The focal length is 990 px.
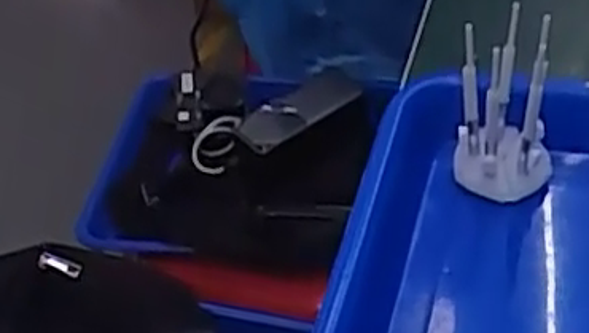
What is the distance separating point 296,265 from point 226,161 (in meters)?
0.134

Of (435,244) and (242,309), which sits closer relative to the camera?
(435,244)

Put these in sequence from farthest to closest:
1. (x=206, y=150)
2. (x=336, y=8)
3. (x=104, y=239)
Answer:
(x=336, y=8)
(x=206, y=150)
(x=104, y=239)

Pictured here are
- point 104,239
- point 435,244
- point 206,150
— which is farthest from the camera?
point 206,150

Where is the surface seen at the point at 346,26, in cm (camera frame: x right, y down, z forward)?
(5.5, -14.9, 105.5)

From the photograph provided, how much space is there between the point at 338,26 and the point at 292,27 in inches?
2.42

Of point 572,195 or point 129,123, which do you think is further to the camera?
point 129,123

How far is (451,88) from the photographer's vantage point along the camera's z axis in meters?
0.417

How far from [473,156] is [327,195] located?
0.488 m

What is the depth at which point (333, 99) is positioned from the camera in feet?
3.017

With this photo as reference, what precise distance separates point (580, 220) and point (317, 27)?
699 millimetres

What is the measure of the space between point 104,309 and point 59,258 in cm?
6.3

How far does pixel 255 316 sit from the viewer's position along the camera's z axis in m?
0.796

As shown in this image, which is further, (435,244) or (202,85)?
(202,85)

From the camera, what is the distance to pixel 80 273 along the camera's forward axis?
830mm

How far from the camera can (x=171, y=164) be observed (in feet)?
3.032

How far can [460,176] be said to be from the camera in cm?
40.3

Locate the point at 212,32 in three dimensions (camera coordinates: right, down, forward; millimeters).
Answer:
(-128, -209, 1565)

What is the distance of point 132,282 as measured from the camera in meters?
0.826

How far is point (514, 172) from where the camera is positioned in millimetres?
396

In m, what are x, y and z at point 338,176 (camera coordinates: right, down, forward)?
(0.039, 0.009, 0.890)

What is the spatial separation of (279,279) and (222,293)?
5.1 cm

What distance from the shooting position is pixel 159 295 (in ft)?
2.644
